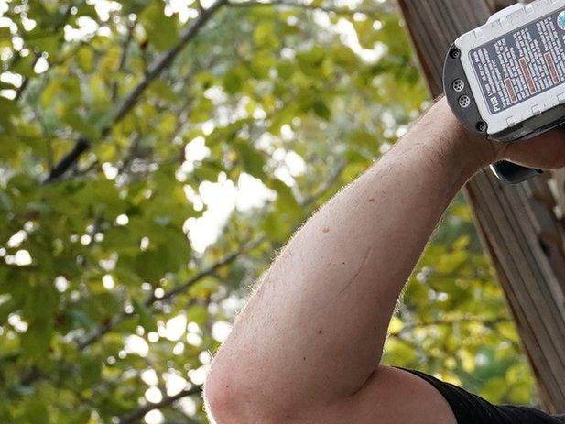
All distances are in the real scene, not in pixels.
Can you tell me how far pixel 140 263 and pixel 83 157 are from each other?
1.50 metres

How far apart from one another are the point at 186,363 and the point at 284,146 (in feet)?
11.3

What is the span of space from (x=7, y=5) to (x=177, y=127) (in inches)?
99.9

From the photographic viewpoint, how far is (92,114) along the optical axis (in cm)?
809

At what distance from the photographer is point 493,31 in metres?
2.10

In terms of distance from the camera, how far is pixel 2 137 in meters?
6.54

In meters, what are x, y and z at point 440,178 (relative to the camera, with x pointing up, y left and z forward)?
(0.04, -0.18, 2.09)

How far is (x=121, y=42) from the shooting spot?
28.7 ft

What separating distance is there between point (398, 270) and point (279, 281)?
0.13 m

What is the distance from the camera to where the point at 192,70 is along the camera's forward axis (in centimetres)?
1017

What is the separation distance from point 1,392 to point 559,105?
4.98 metres

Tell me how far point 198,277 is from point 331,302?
6.45 meters

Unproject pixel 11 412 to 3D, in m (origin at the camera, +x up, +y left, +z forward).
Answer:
(-0.74, 1.00, 6.62)

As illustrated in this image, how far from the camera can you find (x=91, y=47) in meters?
8.54

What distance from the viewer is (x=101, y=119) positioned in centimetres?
783

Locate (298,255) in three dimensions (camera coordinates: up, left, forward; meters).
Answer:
(-0.05, -0.02, 2.04)

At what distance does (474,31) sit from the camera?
2137 millimetres

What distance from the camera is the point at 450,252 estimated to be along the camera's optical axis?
34.4 feet
